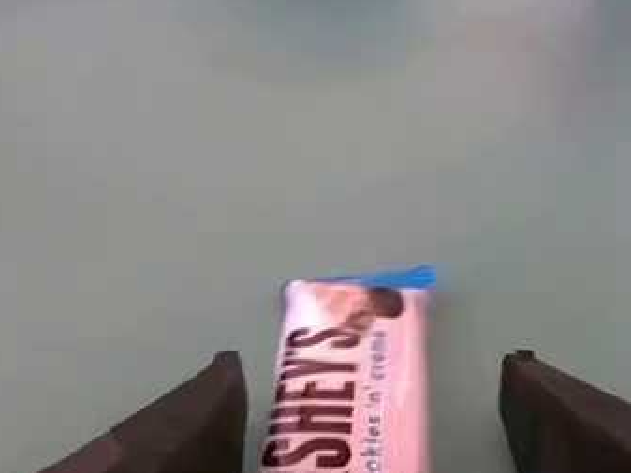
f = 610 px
- the spot at pixel (x=111, y=348)-the spot at pixel (x=579, y=451) closer to camera: spot at pixel (x=579, y=451)
- estimated 3D distance, the spot at pixel (x=248, y=387) to the blue-and-white bar at (x=345, y=447) (centimetres): 2.8
- depth of the spot at pixel (x=87, y=344) (centimetres): 12.3
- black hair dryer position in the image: Black hair dryer not visible.
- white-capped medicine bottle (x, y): No white-capped medicine bottle in view.
